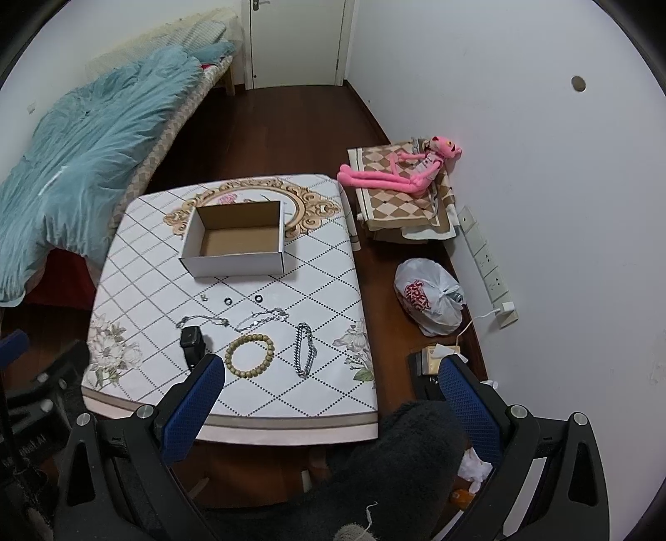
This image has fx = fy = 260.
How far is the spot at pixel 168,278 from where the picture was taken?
Approx. 43 centimetres
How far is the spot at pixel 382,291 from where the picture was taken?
Approx. 96 centimetres
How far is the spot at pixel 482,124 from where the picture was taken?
Approx. 60 centimetres
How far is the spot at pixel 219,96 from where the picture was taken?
Approx. 176 centimetres
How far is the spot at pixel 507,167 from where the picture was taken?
Approx. 56 centimetres
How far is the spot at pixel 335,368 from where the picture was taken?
Approx. 39 centimetres
